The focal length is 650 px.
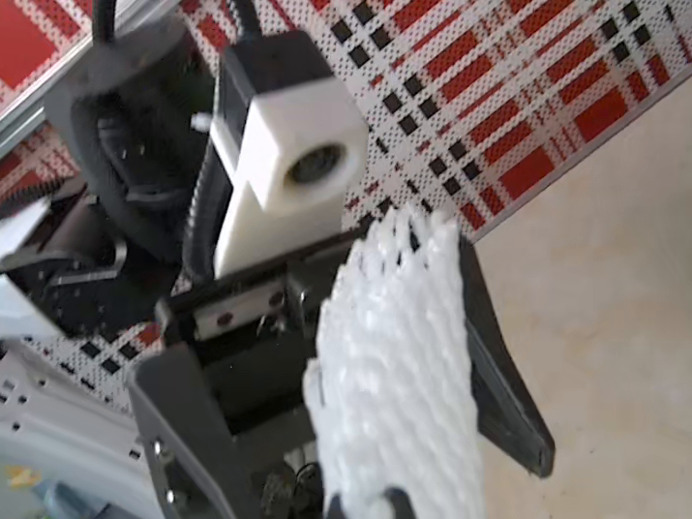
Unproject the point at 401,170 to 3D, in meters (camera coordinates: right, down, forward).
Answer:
(0.069, -0.106, 0.794)

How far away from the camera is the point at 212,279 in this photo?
24.7 cm

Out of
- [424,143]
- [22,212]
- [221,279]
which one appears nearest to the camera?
[221,279]

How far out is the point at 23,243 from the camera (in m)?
0.34

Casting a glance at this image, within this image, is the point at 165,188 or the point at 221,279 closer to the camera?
the point at 221,279

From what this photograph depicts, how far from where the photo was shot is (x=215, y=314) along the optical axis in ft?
0.75

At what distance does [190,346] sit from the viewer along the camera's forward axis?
0.23 metres

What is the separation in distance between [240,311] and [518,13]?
61.1 cm

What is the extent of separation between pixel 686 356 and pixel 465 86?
37.0 cm

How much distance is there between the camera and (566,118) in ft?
2.62

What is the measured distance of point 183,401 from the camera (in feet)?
0.67

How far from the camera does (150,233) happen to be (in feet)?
1.00

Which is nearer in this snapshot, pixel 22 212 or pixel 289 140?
pixel 289 140

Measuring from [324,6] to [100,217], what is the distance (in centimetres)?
44.2

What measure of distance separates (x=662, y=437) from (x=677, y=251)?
0.17 m

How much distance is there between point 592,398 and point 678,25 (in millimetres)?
470

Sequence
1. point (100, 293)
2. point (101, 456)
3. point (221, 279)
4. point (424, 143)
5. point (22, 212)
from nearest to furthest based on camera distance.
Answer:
point (221, 279) < point (100, 293) < point (22, 212) < point (101, 456) < point (424, 143)

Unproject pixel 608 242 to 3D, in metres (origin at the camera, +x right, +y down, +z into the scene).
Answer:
(0.260, -0.020, 0.646)

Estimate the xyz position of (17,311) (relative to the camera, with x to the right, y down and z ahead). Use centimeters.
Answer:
(-17.5, 2.3, 35.5)

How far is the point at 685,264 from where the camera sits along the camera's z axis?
22.61 inches

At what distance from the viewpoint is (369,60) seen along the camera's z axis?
0.72 metres

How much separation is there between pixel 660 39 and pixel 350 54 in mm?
385
